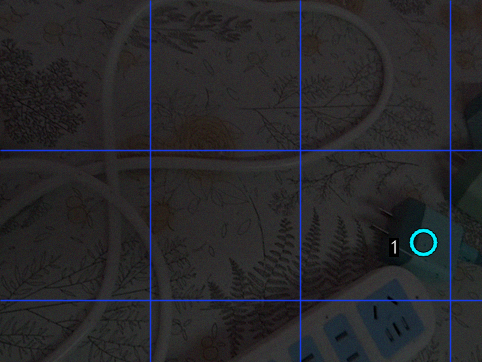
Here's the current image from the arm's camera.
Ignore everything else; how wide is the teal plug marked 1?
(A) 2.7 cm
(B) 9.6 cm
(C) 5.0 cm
C

